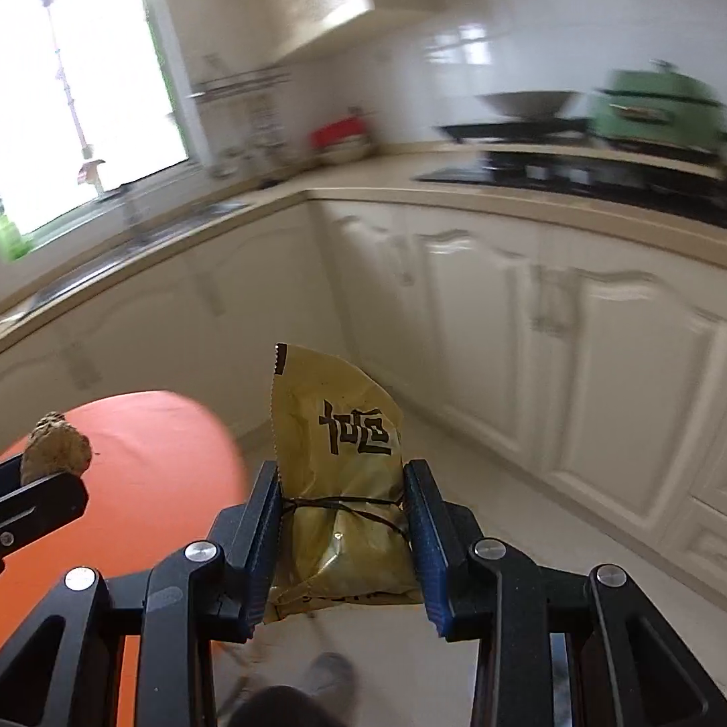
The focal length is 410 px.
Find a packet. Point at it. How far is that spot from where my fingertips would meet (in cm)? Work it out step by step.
Where the fingertips would meet: at (343, 478), depth ≈ 12.9 cm
Packet: at (344, 540), depth ≈ 9.6 cm
Ahead = object depth − fingertip depth = 9.6 − 12.9 = -3.3 cm
Right of the fingertips ≈ 0.0 cm
Down from the fingertips ≈ 0.7 cm
Straight-line distance = √(ahead² + right² + down²) = √((-3.3)² + 0.0² + 0.7²) = 3.4 cm
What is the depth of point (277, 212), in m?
1.17
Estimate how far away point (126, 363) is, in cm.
108.2
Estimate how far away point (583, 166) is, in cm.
61.3
